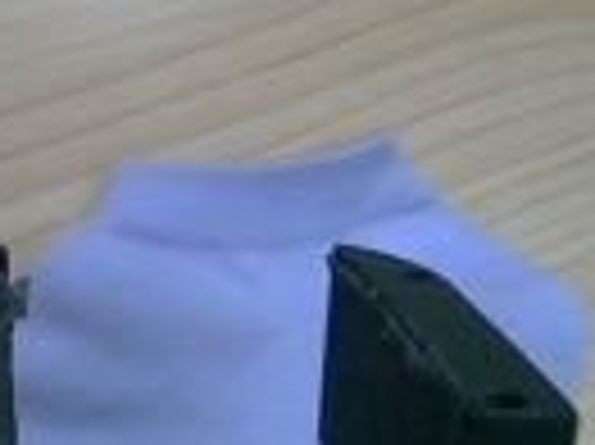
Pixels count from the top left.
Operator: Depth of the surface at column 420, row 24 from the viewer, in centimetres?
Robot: 25.2 cm
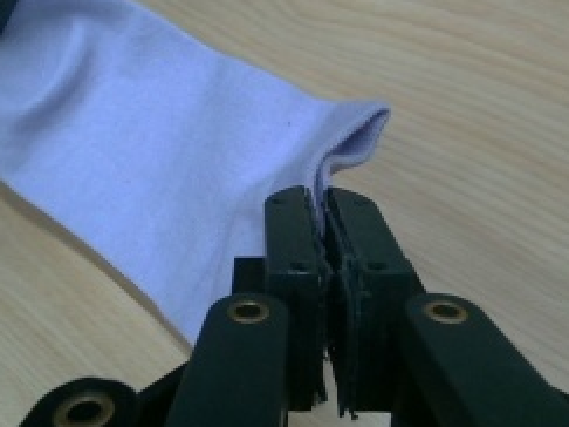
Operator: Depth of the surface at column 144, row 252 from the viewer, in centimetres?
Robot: 18.0 cm
